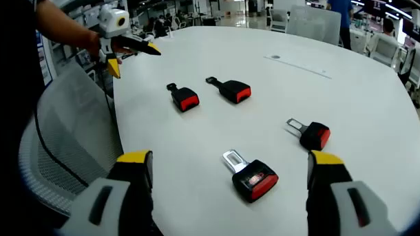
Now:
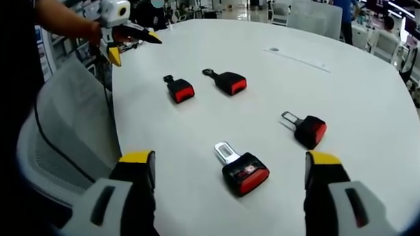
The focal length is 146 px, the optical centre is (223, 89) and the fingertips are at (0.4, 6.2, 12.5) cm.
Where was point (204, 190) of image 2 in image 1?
[214, 198]
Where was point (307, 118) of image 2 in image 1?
[311, 124]
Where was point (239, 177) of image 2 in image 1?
[250, 184]
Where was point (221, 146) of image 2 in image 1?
[229, 154]
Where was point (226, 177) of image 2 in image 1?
[236, 185]
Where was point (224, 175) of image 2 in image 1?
[234, 183]
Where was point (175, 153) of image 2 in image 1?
[182, 161]
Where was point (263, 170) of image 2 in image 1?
[272, 176]
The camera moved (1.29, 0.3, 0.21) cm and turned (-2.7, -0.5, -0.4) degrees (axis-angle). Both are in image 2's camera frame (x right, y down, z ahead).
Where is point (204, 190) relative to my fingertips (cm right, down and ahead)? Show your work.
In image 1: (214, 198)
Lens distortion: too large to triangulate
Estimated depth ≈ 16.0 cm
Right of the camera ≈ -2.6 cm
Down from the camera ≈ 13.6 cm
Offset = (right, down, depth) − fingertips = (-2.6, 13.6, 16.0) − (0.4, 6.2, 12.5) = (-3.0, 7.4, 3.5) cm
Between the fingers? no
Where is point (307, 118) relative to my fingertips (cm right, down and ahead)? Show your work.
In image 1: (311, 124)
Lens distortion: too large to triangulate
Estimated depth ≈ 21.5 cm
Right of the camera ≈ 14.2 cm
Down from the camera ≈ 5.0 cm
Offset = (right, down, depth) − fingertips = (14.2, 5.0, 21.5) − (0.4, 6.2, 12.5) = (13.8, -1.2, 9.0) cm
Between the fingers? no
